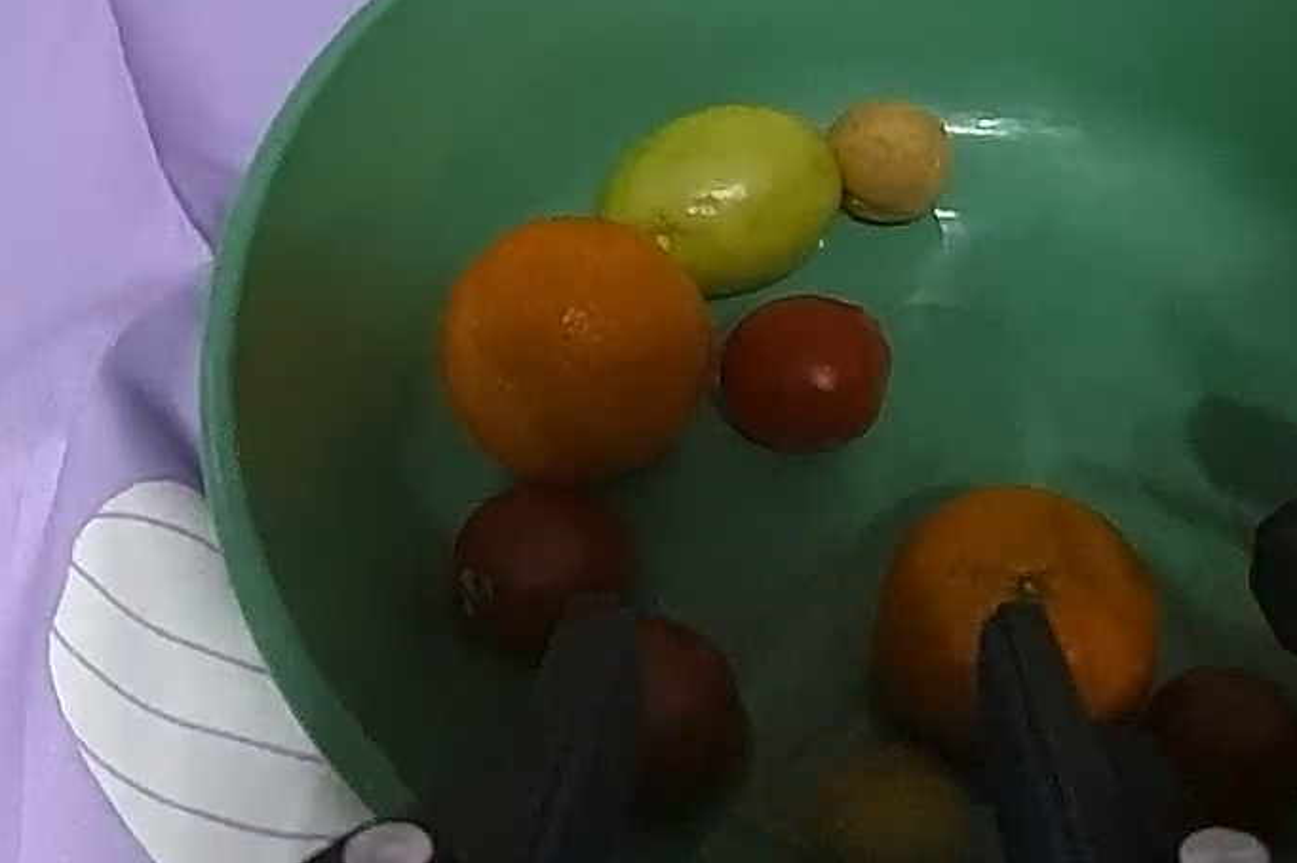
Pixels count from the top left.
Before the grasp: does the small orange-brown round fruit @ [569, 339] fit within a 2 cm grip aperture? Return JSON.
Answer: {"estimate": false}
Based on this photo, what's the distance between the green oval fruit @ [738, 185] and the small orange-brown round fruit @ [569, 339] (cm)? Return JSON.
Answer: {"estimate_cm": 4.8}
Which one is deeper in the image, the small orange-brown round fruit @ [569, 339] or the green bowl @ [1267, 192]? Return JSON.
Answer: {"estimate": "green bowl"}
